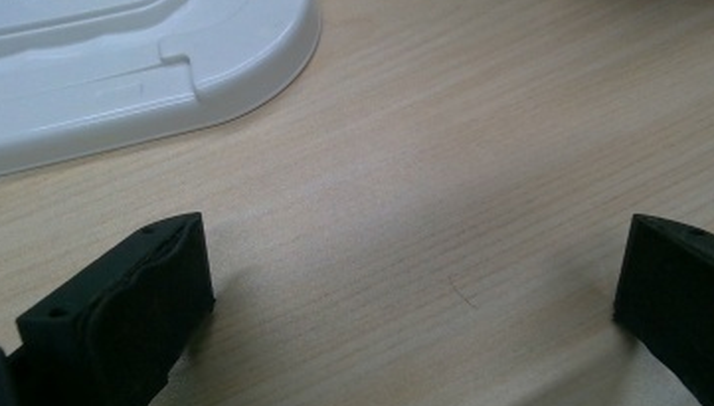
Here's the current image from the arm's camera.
How far does the camera sit from pixel <631, 309>? Answer in m.
Answer: approximately 0.082 m
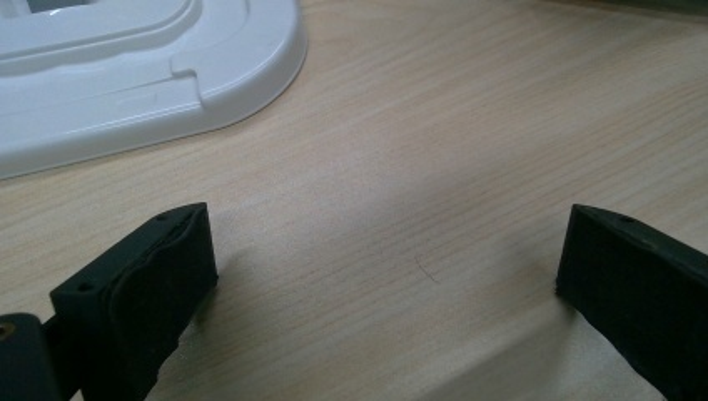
How far does the camera sit from pixel <475, 171>? Answer in m.
Answer: approximately 0.118 m
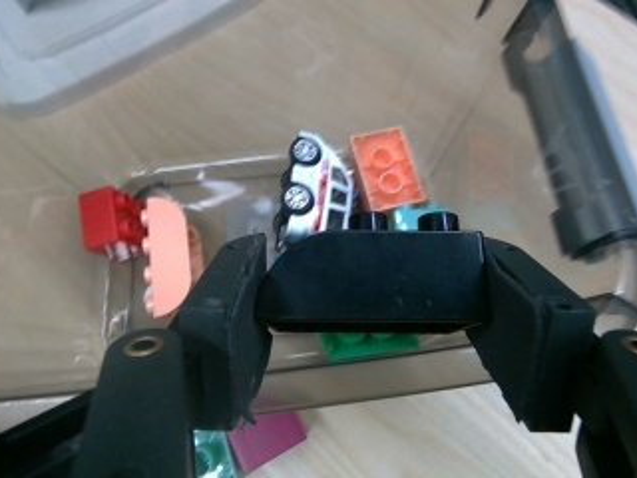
How far does the camera sit from pixel <518, 263>? Answer in m.
Answer: approximately 0.085 m
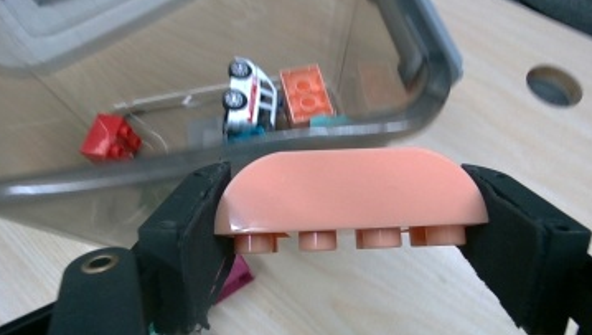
How far does the camera sit from pixel <477, 205>? Answer in m.
Answer: approximately 0.073 m
